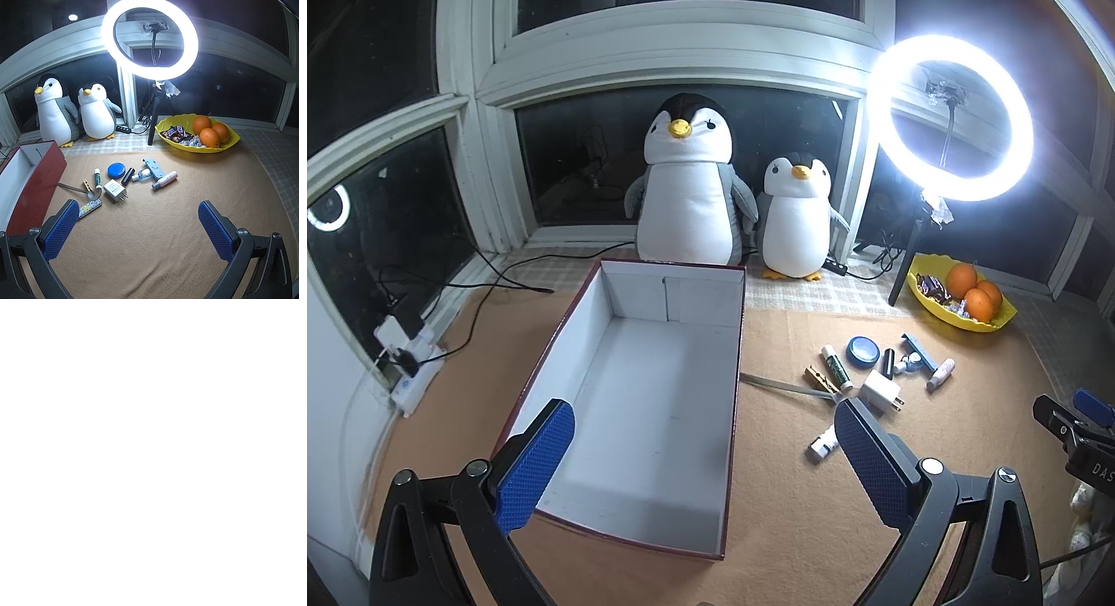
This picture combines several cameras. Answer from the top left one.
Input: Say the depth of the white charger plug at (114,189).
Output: The camera sees the white charger plug at (114,189) at a depth of 31.6 centimeters.
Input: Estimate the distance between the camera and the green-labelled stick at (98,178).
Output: The depth at the green-labelled stick at (98,178) is 35.3 centimeters.
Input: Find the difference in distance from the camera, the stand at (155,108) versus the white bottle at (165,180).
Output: With the white bottle at (165,180) set to zero depth, the stand at (155,108) sits at 10.0 centimeters.
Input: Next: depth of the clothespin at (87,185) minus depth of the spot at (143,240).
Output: Taking the spot at (143,240) as the reference, the clothespin at (87,185) is farther away by 9.9 centimeters.
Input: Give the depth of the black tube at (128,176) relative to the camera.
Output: Judging by eye, the black tube at (128,176) is 36.0 centimeters from the camera.
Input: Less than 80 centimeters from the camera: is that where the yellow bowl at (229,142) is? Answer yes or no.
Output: yes
